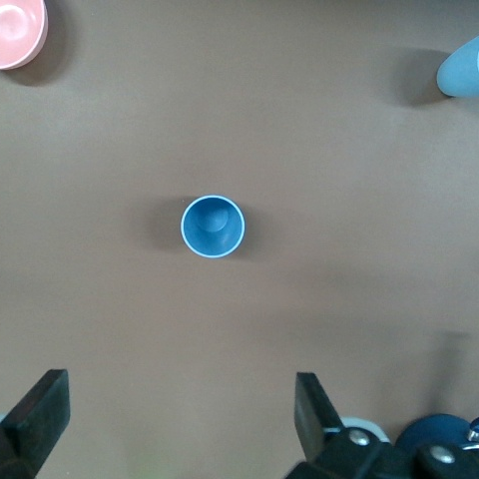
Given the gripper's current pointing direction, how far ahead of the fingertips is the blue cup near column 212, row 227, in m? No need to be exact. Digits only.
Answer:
0.43
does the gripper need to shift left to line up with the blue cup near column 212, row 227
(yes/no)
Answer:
No.
